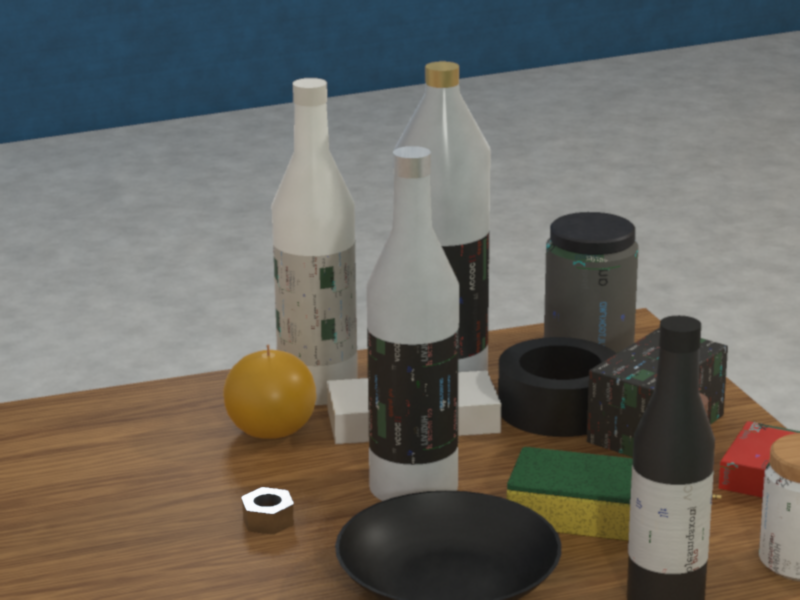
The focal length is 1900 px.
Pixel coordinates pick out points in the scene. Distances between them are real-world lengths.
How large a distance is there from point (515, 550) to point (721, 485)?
217 millimetres

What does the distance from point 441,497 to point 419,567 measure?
2.86 inches

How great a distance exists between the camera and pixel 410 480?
5.198 feet

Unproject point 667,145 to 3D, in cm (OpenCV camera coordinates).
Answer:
(64.8, -37.4, 459.1)

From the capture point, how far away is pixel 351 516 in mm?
1580

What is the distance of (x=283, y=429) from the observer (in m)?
1.683

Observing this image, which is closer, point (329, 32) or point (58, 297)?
point (58, 297)

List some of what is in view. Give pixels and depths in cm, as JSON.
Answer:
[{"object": "bowl", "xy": [448, 547], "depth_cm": 152.4}]

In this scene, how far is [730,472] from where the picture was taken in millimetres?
1607

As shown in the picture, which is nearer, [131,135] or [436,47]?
[131,135]

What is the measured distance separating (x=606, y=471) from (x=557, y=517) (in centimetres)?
5.8

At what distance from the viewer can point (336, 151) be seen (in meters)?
4.568

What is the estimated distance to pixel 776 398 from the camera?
3.305 m

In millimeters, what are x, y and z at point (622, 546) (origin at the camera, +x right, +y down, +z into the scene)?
(180, 199, 1531)

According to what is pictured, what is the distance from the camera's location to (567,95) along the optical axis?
4.979 metres

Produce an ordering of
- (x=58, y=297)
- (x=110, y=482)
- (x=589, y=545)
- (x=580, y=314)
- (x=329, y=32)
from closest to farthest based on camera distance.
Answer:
(x=589, y=545) < (x=110, y=482) < (x=580, y=314) < (x=58, y=297) < (x=329, y=32)

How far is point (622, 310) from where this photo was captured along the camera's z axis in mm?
1832

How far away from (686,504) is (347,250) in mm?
468
